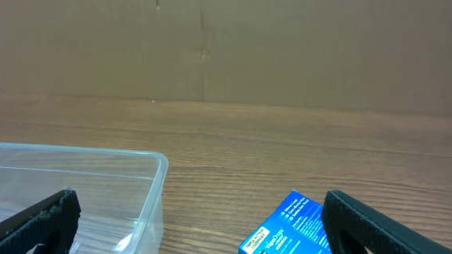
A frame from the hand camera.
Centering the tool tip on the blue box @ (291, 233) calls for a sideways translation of 4 inches right.
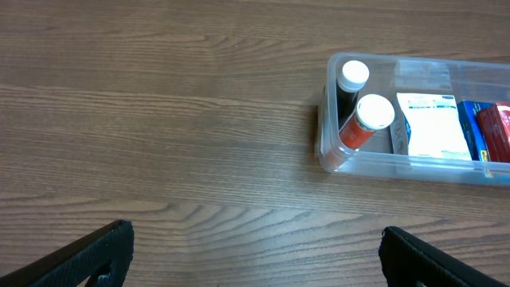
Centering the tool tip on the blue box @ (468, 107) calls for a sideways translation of 11 inches right.
